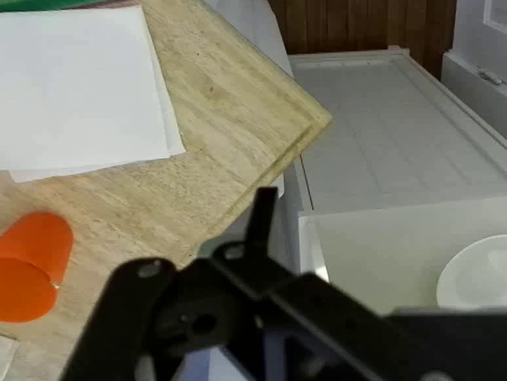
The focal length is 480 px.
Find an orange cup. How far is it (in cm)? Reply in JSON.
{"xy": [10, 283], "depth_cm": 43.1}
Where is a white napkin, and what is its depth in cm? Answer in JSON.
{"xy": [59, 81], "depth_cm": 42.6}
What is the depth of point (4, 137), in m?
0.44
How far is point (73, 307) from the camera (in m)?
0.54
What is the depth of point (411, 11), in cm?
142.2
